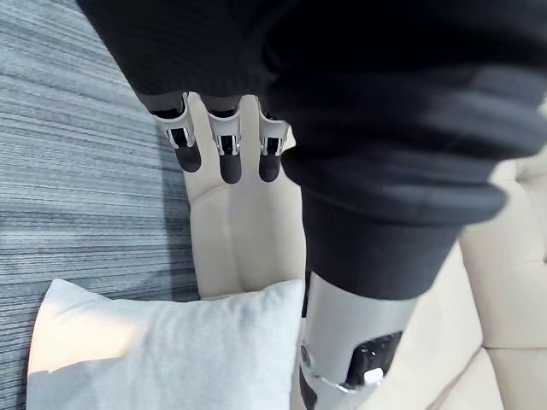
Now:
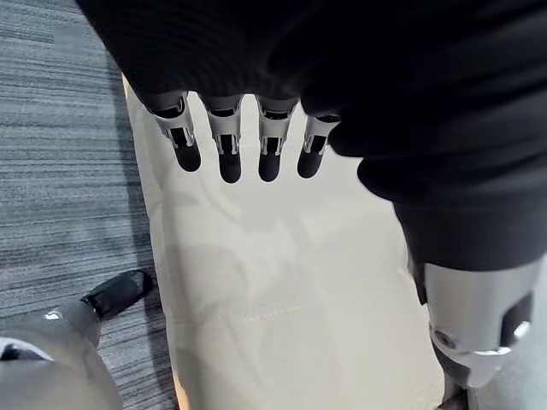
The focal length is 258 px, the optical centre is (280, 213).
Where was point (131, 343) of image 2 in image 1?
hidden
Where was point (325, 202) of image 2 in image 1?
hidden
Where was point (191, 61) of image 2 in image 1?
on the gripper
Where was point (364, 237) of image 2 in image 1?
hidden
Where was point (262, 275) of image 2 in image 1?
hidden
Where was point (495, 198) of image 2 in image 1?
on the gripper
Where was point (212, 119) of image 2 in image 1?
on the gripper
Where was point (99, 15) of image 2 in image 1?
on the gripper
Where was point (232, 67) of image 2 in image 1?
on the gripper
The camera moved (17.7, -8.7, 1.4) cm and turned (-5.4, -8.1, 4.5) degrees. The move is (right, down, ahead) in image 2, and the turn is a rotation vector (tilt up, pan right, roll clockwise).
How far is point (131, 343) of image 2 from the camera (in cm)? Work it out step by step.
Same point in image 1: hidden, so can't triangulate
Estimated depth ≈ 58.2 cm
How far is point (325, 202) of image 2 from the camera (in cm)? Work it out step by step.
Same point in image 1: hidden, so can't triangulate
Estimated depth ≈ 28.6 cm
